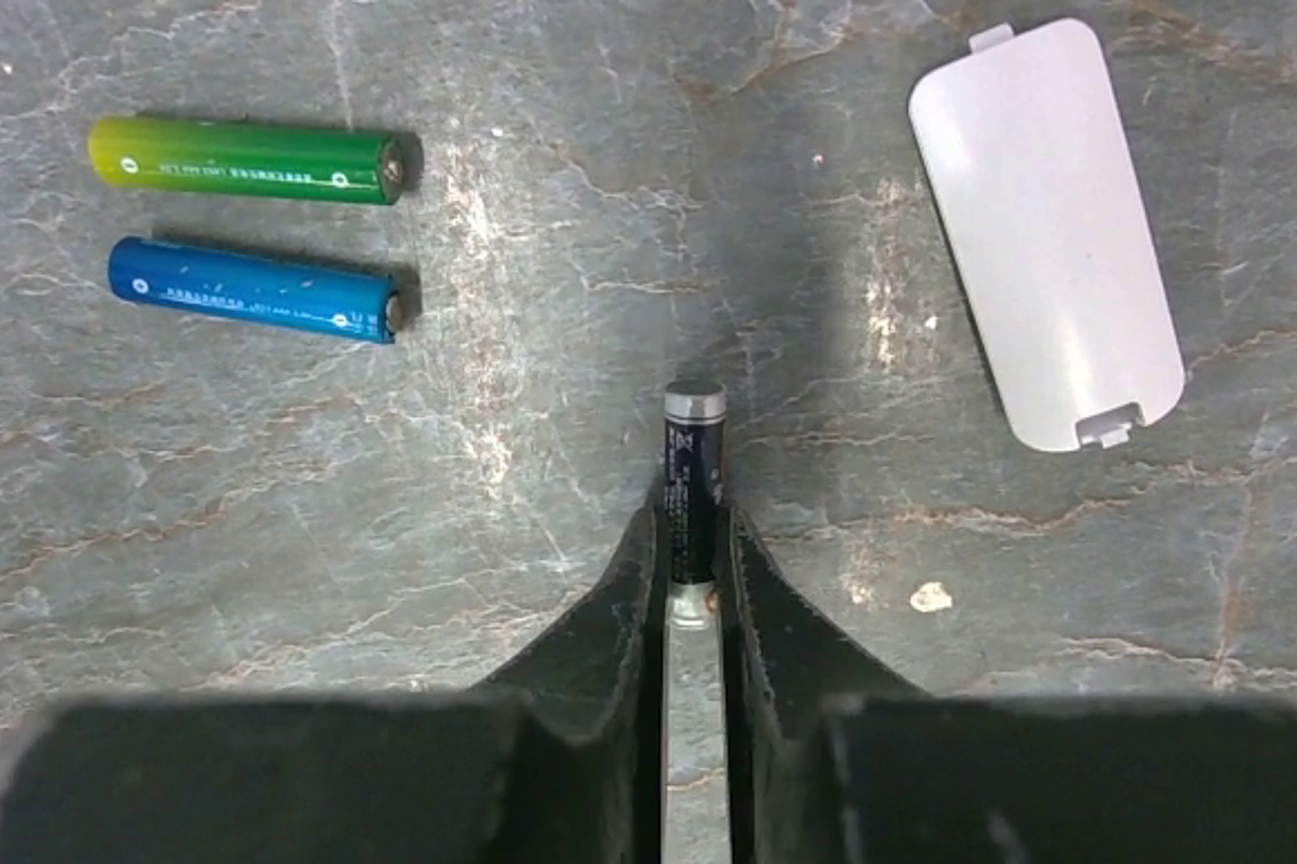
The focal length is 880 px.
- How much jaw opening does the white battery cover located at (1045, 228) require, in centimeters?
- 2.8 centimeters
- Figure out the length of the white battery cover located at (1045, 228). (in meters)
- 0.064 meters
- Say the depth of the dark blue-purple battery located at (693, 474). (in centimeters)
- 13.8 centimeters
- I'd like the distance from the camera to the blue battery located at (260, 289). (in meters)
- 0.131 meters
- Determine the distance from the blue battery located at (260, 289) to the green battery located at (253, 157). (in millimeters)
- 19 millimeters
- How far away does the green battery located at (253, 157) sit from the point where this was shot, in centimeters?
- 12.4 centimeters
